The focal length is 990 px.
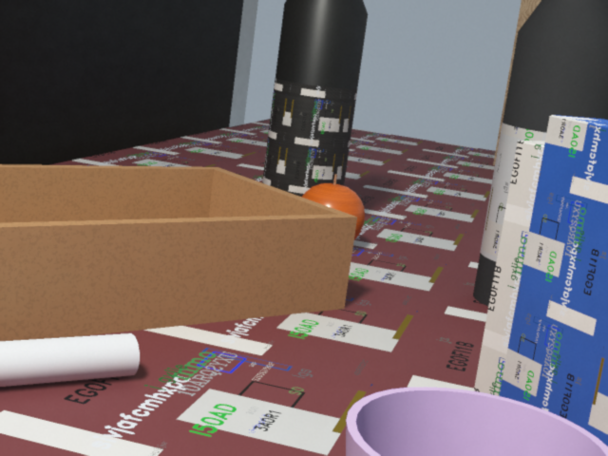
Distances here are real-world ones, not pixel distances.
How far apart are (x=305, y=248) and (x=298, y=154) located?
288mm

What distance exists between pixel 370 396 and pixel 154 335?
1.181 feet

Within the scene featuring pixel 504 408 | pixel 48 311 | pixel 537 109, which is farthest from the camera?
pixel 537 109

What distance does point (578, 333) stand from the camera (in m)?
0.497

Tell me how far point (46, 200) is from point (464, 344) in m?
0.357

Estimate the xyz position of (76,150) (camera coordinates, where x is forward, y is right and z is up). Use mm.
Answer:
(1559, -358, 122)

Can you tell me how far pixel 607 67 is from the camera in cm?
79.7

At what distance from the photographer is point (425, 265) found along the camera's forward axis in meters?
0.971

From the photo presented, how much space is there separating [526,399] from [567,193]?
0.113 m

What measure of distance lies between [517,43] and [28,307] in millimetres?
459

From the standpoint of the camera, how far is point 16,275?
0.607 meters

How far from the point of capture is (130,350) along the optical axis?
0.575 meters

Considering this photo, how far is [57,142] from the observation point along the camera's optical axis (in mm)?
1495

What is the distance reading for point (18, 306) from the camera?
61.3 cm

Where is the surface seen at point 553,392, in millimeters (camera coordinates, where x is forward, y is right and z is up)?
(511, 129, -85)

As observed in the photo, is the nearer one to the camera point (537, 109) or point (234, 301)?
point (234, 301)

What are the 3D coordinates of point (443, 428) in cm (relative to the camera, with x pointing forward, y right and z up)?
(34.3, 4.8, -7.0)

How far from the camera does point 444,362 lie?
0.689m

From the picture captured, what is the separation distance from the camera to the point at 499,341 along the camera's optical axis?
1.965 feet

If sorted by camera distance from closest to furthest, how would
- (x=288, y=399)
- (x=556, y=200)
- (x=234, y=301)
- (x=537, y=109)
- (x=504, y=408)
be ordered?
(x=504, y=408)
(x=556, y=200)
(x=288, y=399)
(x=234, y=301)
(x=537, y=109)

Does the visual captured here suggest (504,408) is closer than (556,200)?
Yes

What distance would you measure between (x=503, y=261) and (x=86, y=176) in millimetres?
389

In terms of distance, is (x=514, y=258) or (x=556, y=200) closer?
(x=556, y=200)
